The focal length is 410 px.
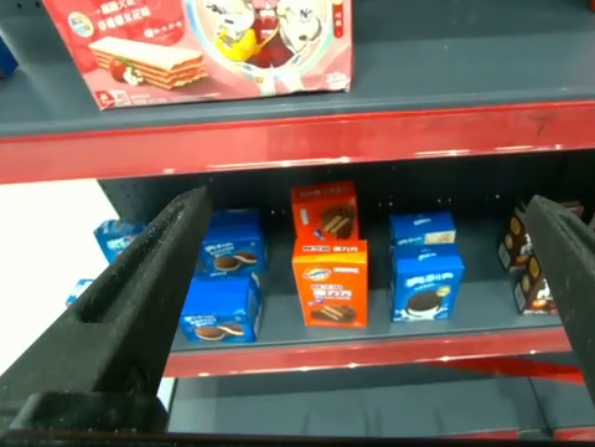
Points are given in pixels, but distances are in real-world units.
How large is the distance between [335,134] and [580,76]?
23.2cm

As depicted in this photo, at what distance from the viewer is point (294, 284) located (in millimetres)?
729

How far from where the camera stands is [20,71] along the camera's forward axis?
1.525 feet

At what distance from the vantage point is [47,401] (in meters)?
0.064

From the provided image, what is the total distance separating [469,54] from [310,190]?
31.5 centimetres

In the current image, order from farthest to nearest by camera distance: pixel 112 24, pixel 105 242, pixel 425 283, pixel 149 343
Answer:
1. pixel 105 242
2. pixel 425 283
3. pixel 112 24
4. pixel 149 343

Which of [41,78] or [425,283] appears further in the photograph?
[425,283]

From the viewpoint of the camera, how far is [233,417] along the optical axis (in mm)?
943

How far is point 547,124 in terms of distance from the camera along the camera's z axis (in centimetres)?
33.9

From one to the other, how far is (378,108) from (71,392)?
1.050ft

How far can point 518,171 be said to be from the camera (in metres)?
0.776

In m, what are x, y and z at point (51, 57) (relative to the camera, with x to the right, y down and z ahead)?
(-0.269, -0.182, 0.482)

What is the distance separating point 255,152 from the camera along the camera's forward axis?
1.177ft

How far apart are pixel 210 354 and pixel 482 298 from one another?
45.9 cm

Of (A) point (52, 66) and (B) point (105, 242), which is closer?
(A) point (52, 66)

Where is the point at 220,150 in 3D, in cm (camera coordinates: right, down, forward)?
(-6.6, -6.2, 36.2)

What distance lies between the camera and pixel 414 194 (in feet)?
2.687

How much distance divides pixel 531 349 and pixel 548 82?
47.1 cm

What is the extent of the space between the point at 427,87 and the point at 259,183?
484 millimetres

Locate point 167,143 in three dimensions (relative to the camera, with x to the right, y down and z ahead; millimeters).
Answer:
(-110, -68, 364)

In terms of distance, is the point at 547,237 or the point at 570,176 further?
the point at 570,176

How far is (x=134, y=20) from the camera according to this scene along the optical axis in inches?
12.86

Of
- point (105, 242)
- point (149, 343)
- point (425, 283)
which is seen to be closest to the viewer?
point (149, 343)
